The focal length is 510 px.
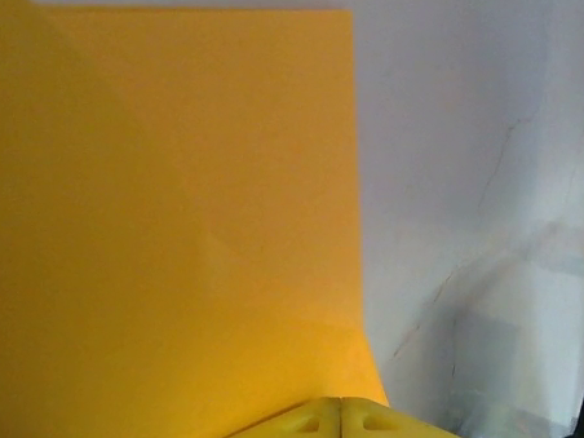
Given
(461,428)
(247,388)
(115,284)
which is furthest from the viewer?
(461,428)

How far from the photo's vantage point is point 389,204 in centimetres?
10.6

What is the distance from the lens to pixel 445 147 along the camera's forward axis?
12.3cm

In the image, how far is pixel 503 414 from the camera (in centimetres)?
21.1

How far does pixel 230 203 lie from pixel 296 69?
0.023 metres

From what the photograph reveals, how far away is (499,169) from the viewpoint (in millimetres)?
155

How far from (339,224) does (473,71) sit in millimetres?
64

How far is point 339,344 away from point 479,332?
88 mm

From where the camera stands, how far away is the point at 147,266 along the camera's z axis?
63 mm

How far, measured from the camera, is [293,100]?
78 mm

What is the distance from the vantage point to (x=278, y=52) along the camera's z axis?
7.4cm

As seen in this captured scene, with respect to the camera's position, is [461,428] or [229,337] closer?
[229,337]

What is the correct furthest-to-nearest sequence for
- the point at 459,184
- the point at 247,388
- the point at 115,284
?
1. the point at 459,184
2. the point at 247,388
3. the point at 115,284

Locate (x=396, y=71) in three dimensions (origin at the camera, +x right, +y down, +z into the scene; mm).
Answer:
(21, -29, 100)

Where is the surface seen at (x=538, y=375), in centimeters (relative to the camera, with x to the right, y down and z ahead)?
(12.9, 8.2, 25.5)

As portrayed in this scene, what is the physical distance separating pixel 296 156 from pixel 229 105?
16mm

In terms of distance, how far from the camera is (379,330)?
4.43 inches

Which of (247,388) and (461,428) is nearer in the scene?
(247,388)

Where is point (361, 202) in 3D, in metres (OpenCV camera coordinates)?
(0.013, -0.003, 0.097)

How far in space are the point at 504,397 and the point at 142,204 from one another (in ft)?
0.648

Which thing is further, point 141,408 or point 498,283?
point 498,283

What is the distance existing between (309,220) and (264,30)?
0.101 ft

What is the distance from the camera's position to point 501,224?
0.166m
